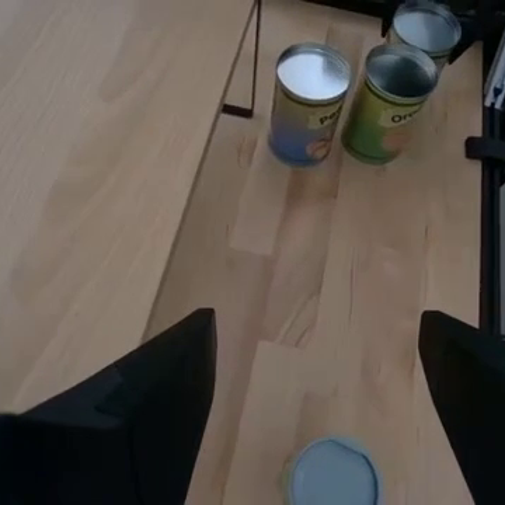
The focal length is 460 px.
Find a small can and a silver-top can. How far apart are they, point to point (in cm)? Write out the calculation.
Small can: at (312, 68), depth ≈ 40.0 cm
Silver-top can: at (427, 28), depth ≈ 43.5 cm
Gap across the image ≈ 12.5 cm
Depth gap = 43.5 − 40.0 = 3.5 cm
Total distance = √(gap across the image² + depth gap²) = √(12.5² + 3.5²) = 13.0 cm
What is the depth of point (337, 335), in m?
0.404
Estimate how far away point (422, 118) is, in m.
0.513
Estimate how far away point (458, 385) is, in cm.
8.9
